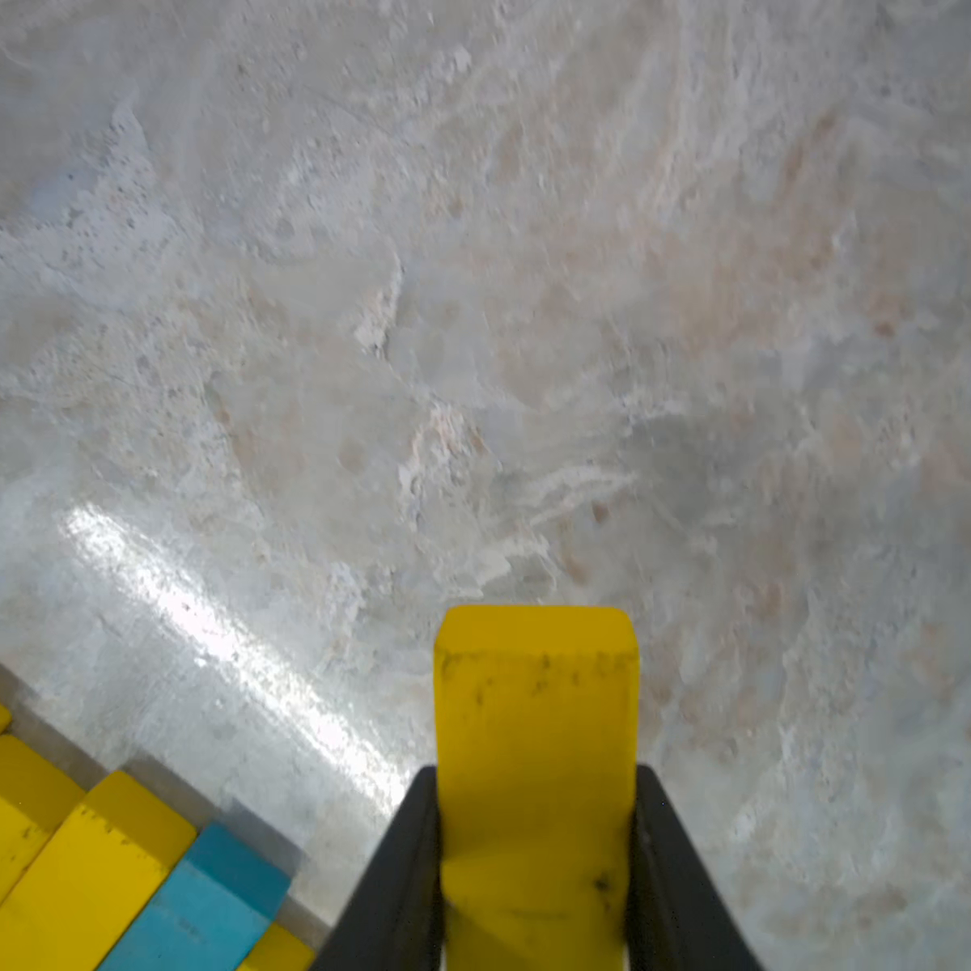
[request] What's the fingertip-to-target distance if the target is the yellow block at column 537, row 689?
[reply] I'd put it at 2.8 cm.
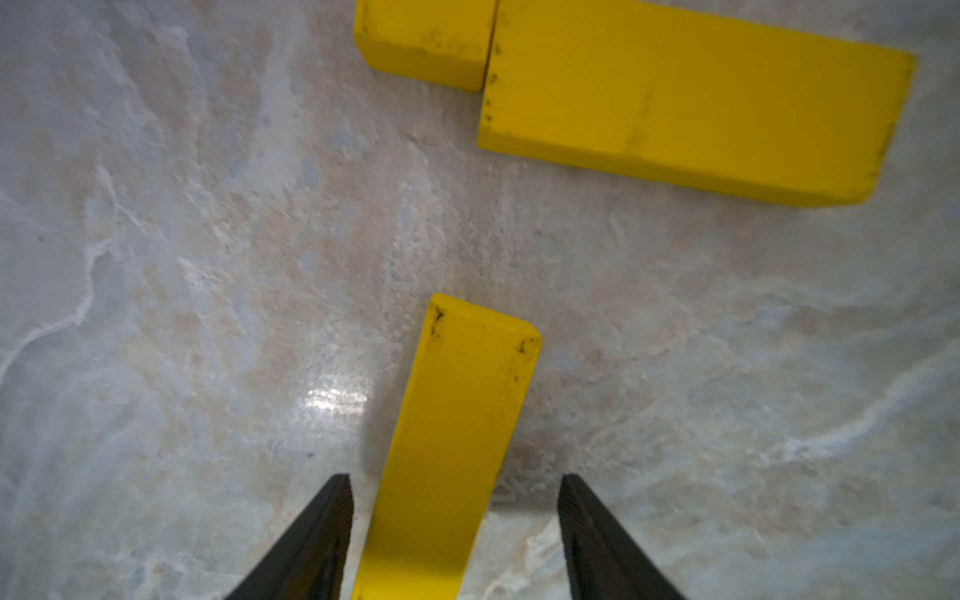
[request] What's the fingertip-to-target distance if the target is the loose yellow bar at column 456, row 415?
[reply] I'd put it at 2.5 cm.
